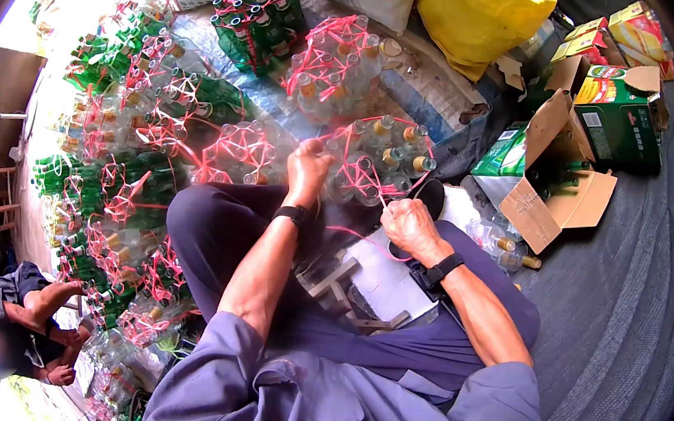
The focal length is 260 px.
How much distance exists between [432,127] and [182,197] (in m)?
0.709

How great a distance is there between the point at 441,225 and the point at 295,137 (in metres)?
0.504

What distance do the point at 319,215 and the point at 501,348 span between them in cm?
58.2

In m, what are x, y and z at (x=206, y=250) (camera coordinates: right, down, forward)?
(-0.179, 0.053, 0.314)

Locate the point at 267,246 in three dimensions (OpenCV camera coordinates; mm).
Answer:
(-103, 53, 367)

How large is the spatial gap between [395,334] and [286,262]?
9.44 inches

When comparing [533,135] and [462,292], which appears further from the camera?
[533,135]

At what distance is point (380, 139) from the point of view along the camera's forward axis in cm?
59.5

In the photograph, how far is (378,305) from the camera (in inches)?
30.42

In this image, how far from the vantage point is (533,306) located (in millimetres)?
309

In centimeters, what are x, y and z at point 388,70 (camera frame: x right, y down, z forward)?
(16.3, -44.6, 71.1)

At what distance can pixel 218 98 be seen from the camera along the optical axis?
0.569 metres

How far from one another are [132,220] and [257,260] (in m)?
0.588

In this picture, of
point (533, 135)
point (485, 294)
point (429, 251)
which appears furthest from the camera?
point (533, 135)

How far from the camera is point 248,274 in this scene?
0.332 meters

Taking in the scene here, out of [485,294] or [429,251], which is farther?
[429,251]

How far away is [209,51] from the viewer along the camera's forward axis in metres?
0.700

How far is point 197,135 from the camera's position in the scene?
0.581m

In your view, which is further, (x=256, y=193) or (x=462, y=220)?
(x=462, y=220)

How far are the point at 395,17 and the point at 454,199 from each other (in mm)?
616

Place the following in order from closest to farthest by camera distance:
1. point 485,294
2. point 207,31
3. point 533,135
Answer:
point 485,294 < point 533,135 < point 207,31

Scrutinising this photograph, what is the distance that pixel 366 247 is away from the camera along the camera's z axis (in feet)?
2.445

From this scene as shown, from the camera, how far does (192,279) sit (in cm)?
32.2
